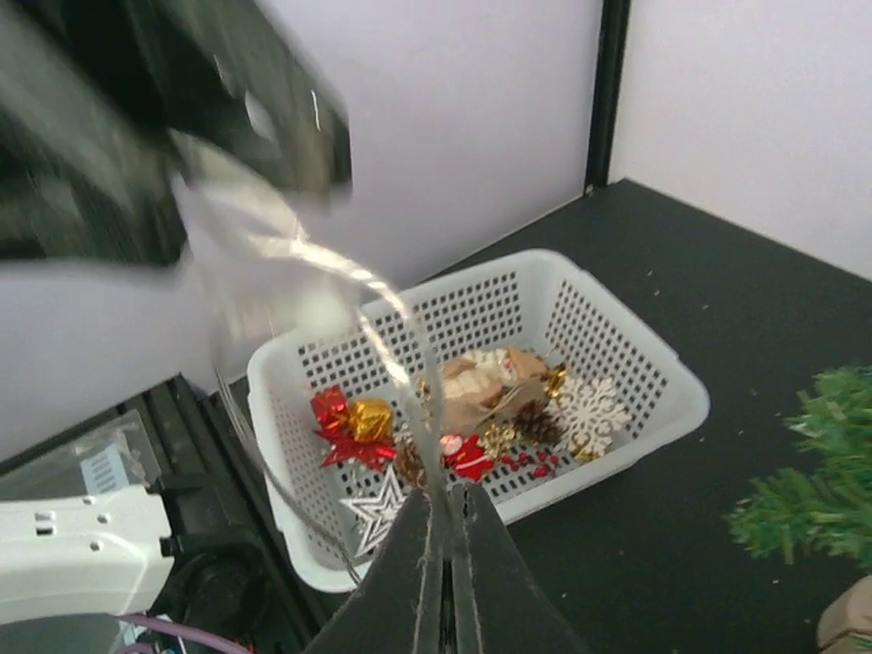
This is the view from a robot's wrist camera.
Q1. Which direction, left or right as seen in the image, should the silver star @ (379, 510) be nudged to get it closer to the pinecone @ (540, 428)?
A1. Right

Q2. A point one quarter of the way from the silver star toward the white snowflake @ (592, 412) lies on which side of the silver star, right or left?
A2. Right

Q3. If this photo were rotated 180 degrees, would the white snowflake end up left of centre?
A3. Yes

